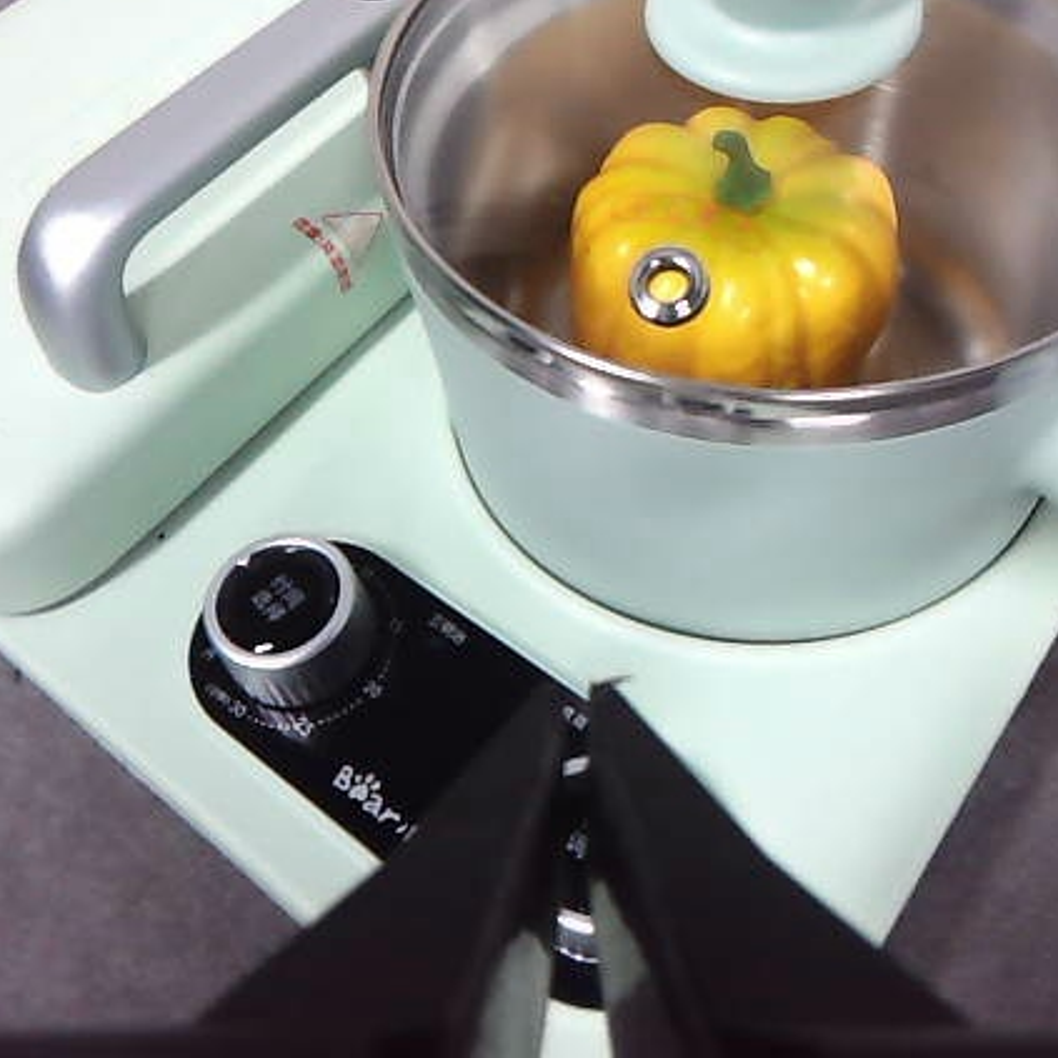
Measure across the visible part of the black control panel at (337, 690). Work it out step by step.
Physical span ≈ 5.1 cm
Edges: (274, 769), (422, 586)
Span in the image = √((422 − 274)² + (769 − 586)²) = 235 px
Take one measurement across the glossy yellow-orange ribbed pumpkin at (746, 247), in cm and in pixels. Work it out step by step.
Physical span ≈ 7.7 cm
Edges: (571, 222), (898, 269)
Span in the image = √((898 − 571)² + (269 − 222)²) = 330 px
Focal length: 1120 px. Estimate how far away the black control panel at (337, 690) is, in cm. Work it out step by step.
Depth = focal length × physical span / span in the image = 1120 × 5.1 / 235 = 24.3 cm
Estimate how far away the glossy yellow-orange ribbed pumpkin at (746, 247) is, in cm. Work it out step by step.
Depth = focal length × physical span / span in the image = 1120 × 7.7 / 330 = 26.1 cm
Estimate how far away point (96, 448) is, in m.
0.26
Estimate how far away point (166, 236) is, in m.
0.28
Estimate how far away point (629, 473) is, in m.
0.21
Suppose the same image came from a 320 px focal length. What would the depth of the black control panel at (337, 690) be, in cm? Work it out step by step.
Depth = focal length × physical span / span in the image = 320 × 5.1 / 235 = 6.9 cm
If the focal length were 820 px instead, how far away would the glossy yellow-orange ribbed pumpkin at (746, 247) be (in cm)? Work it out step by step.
Depth = focal length × physical span / span in the image = 820 × 7.7 / 330 = 19.1 cm
